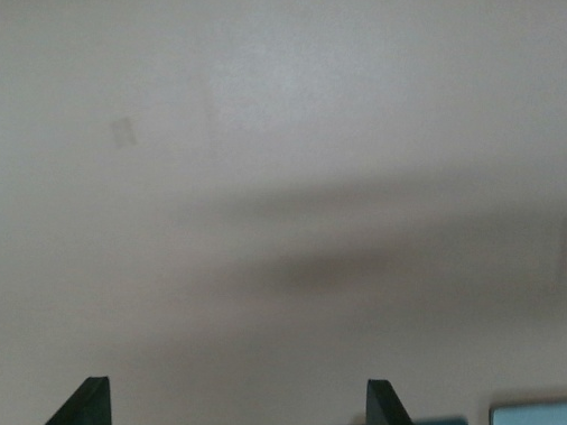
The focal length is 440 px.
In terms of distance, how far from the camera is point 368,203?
460 mm

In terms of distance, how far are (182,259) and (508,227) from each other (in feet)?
1.146

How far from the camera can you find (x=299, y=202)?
1.517 ft

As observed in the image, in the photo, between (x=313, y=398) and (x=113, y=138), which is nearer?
(x=113, y=138)

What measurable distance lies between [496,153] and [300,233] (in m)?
0.214

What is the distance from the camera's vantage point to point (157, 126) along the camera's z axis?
1.486 feet

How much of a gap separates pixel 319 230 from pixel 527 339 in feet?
0.851

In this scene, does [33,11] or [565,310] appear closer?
[33,11]

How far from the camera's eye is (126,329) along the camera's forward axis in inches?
19.69

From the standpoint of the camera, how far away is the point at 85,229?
478mm

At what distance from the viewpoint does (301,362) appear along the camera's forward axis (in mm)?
499

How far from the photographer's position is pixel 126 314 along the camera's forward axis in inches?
19.54

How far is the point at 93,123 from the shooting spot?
1.493 feet

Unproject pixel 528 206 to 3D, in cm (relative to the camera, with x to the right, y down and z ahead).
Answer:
(25.1, -0.6, 45.3)

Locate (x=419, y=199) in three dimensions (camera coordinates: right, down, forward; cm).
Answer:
(14.1, -1.4, 45.7)

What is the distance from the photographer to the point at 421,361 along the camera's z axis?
0.492 metres

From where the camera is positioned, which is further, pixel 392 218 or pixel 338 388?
pixel 338 388

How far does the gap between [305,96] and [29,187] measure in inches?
12.54

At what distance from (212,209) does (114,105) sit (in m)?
0.148

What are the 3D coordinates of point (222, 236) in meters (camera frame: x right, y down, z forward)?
(-0.067, 0.026, 0.473)

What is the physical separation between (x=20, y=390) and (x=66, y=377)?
0.067 metres
